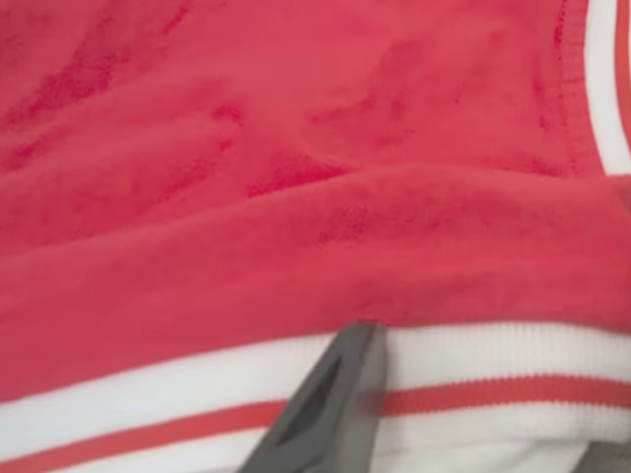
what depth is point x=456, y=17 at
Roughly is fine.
Approximately 19 cm

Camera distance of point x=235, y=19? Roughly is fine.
Approximately 22 cm

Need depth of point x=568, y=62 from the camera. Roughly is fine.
Approximately 17 cm

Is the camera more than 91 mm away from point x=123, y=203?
Yes

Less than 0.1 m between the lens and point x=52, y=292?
No

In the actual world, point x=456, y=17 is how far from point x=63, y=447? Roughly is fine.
Approximately 13 cm

